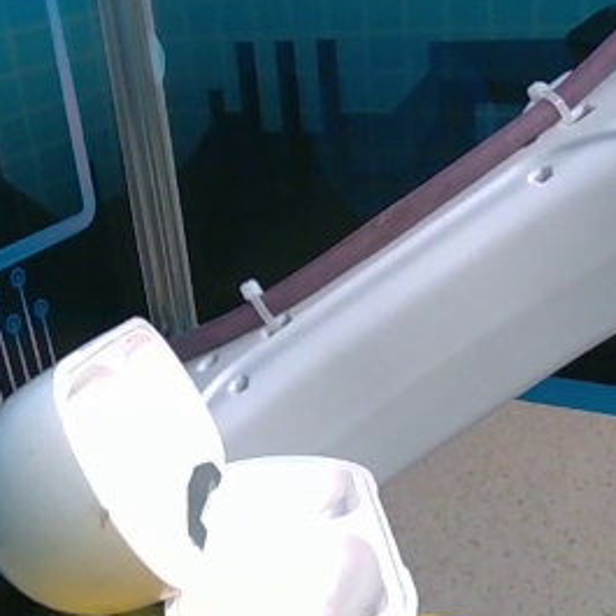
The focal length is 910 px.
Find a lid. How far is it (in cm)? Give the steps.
Position in the image: (96, 463)
Edges: (36, 380), (169, 596)
Size in pixels = √((169 - 36)² + (596 - 380)²) = 254 px
True size ≈ 2.2 cm
Distance from the camera = focal length · true size / size in pixels = 910 · 2.2 / 254 = 7.9 cm
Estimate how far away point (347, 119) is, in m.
0.83
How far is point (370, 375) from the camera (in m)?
0.23
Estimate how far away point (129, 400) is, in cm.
8.7
